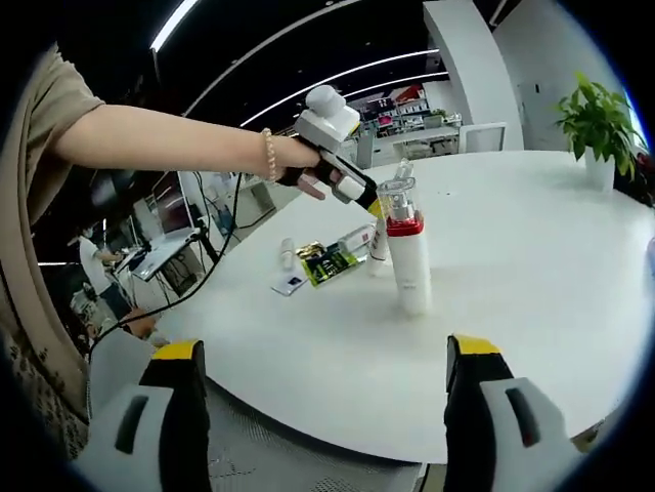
Question: Looking at this photo, what's the depth of the surface at x=244, y=363? (Unit: centimeters)
Answer: around 26.9cm

Question: Quick one: the surface at x=452, y=94 or the surface at x=256, y=138, which is farther out from the camera?
Answer: the surface at x=452, y=94

Question: How long would a straight line from the surface at x=416, y=253 to the surface at x=256, y=138 be? (Unit: centimeters)
Answer: around 22.5cm

Question: Looking at this photo, what's the depth of the surface at x=443, y=101? (Unit: centimeters)
Answer: around 401.6cm

Question: how far the surface at x=244, y=363 from the surface at x=305, y=222
(Unit: centimeters)
Answer: around 50.1cm

